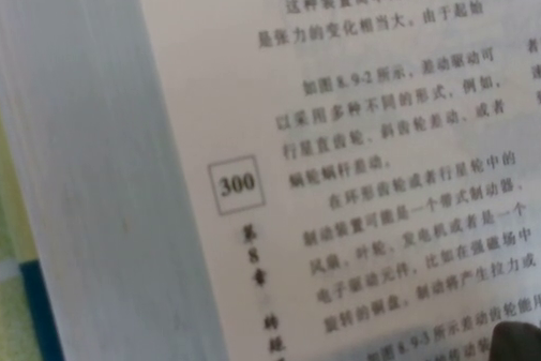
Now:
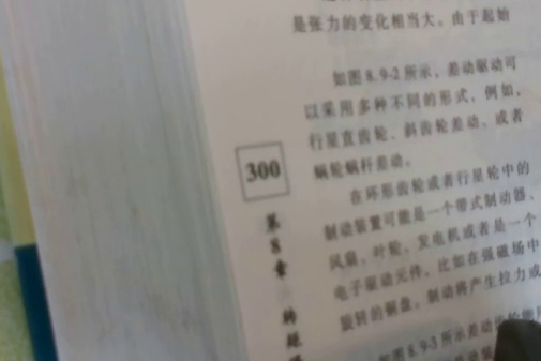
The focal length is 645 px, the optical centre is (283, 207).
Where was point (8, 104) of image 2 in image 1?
[4, 131]
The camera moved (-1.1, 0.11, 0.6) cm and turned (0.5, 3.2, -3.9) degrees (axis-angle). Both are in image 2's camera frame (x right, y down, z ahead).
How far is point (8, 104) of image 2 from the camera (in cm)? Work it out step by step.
In image 1: (4, 131)
Lens distortion: small
With the camera's turn undone = (4, 131) rotated by (-0.5, -3.2, 3.9) degrees = (-34, 114)
Parallax in x = -34 - 8 = -42 px
Pixels from centre = -34 - 283 = -317 px
Depth = (focal length * move right - pixels from centre * move ahead) / parallax = (645 * (-1.1) - (-317) * 0.6) / (-42) = (-709.5 - (-190.2)) / (-42) = -519.3 / (-42) = 12.4 cm
